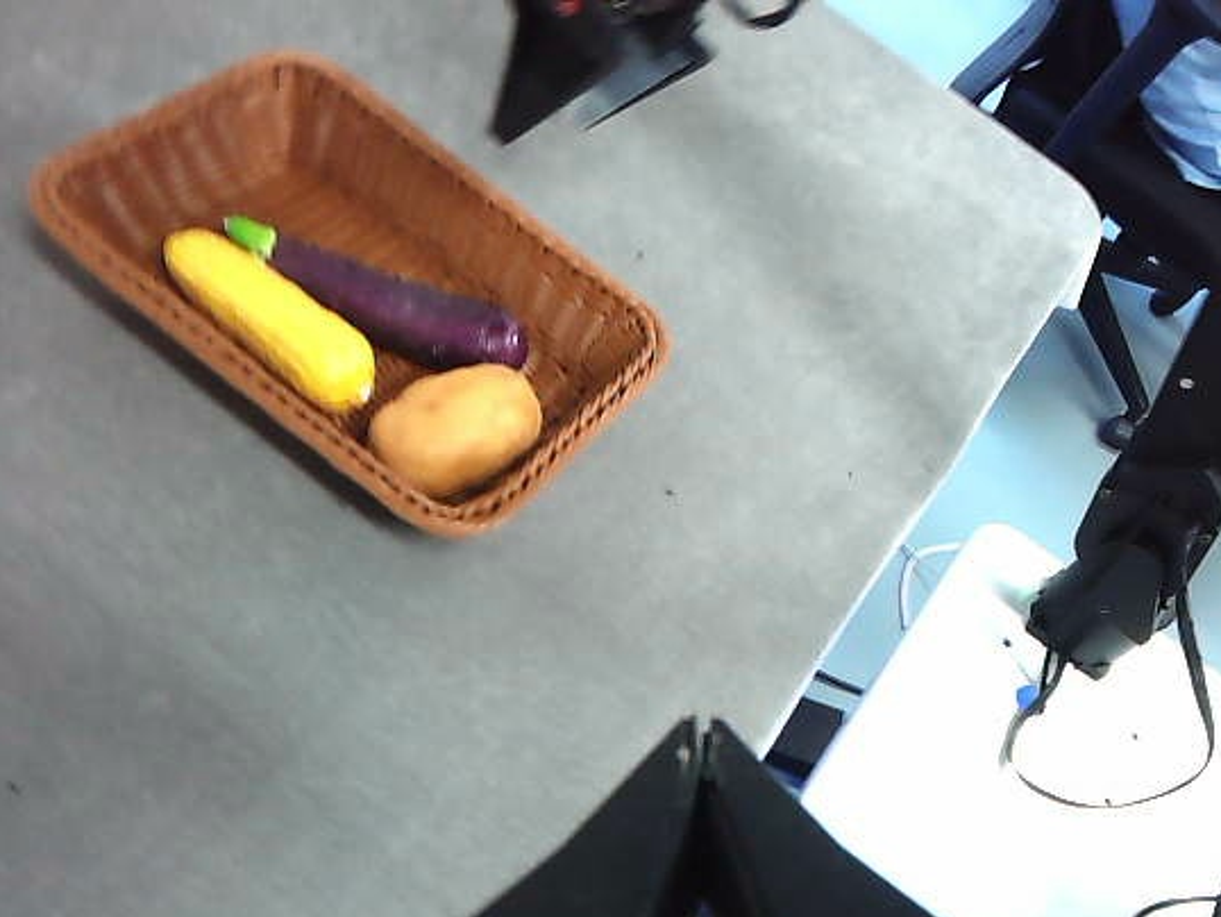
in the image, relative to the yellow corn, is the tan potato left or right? right
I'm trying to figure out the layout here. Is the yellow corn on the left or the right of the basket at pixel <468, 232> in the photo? left
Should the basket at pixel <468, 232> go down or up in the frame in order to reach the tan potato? down
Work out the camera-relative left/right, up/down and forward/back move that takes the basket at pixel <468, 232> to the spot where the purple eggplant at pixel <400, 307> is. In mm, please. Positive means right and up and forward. -31, -51, -29
